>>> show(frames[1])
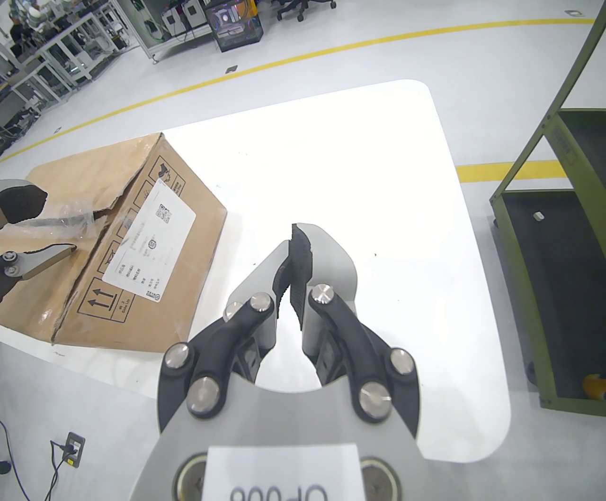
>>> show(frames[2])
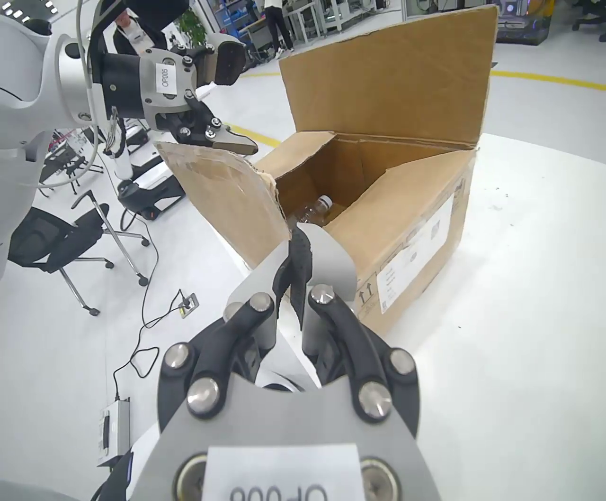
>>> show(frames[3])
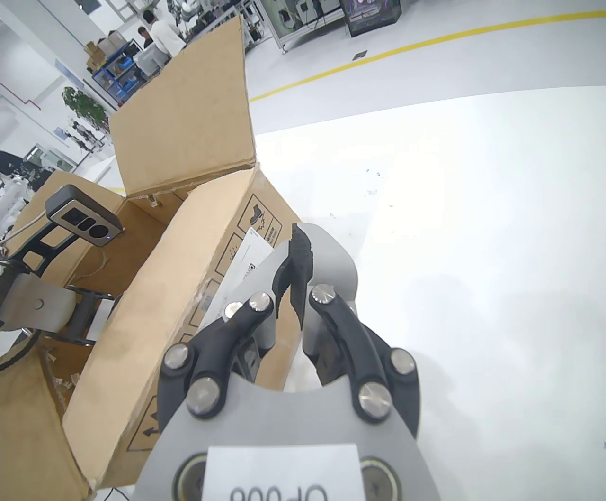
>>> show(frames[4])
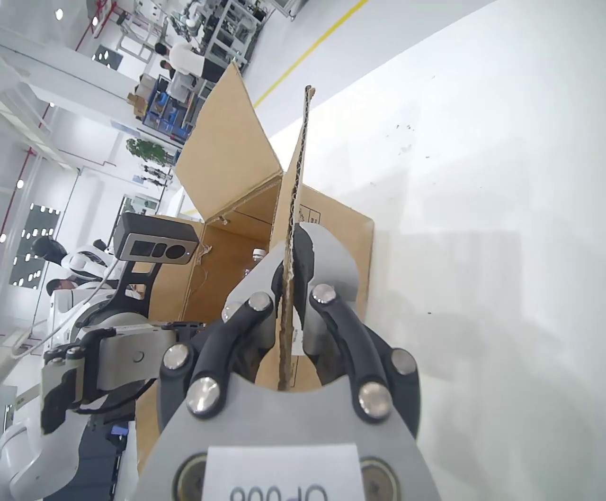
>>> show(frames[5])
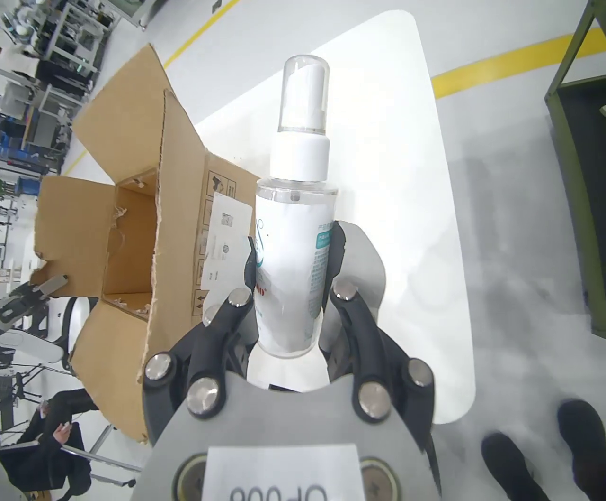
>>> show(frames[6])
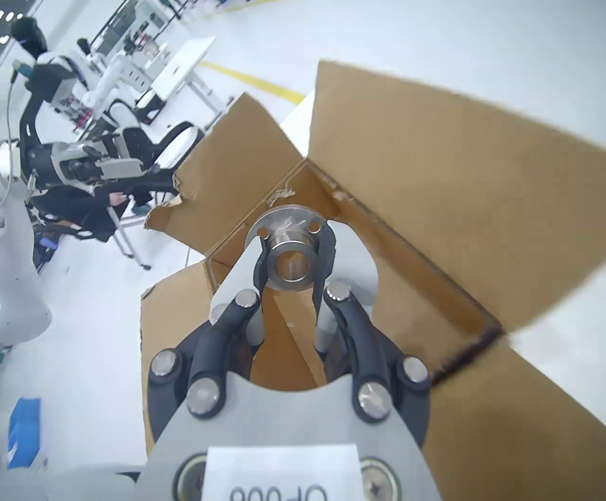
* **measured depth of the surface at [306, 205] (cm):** 40
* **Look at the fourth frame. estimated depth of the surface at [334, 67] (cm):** 173
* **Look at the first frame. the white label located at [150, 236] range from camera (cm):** 26
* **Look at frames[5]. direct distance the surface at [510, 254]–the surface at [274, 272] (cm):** 82
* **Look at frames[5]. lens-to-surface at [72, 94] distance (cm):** 368
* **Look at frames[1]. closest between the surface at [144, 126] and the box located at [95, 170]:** box located at [95, 170]
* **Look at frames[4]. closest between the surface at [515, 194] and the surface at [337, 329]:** surface at [337, 329]
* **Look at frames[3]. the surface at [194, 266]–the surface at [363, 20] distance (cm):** 309
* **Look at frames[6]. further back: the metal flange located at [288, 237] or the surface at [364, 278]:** metal flange located at [288, 237]
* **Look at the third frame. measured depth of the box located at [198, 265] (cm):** 15
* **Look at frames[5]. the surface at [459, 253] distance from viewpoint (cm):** 26
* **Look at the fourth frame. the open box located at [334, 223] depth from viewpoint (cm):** 25
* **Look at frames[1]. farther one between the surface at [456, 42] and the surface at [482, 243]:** surface at [456, 42]
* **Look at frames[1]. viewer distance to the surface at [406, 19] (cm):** 184
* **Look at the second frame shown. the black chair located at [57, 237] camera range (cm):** 124
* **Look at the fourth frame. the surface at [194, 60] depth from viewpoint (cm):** 406
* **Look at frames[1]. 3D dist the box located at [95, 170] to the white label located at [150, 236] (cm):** 12
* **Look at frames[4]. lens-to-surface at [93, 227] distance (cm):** 558
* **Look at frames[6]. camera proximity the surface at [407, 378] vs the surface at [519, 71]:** surface at [407, 378]
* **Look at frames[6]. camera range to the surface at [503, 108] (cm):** 12
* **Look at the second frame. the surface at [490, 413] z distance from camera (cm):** 21
